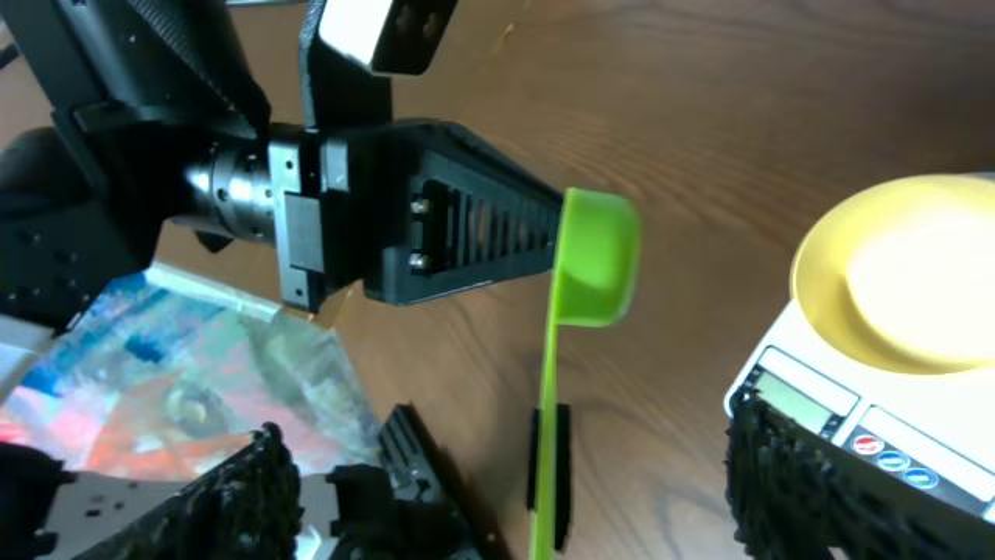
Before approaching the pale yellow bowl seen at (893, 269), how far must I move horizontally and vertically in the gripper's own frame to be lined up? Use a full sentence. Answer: The gripper should go 252 millimeters to the right and 56 millimeters down.
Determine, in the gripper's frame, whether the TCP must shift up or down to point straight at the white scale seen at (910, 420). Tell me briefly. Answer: It's down.
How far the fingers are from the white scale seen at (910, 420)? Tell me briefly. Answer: Distance is 327 millimeters.
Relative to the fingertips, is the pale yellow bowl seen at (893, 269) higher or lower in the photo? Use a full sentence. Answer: The pale yellow bowl seen at (893, 269) is higher in the photo.
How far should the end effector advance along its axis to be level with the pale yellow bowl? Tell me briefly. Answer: 220 millimeters more.
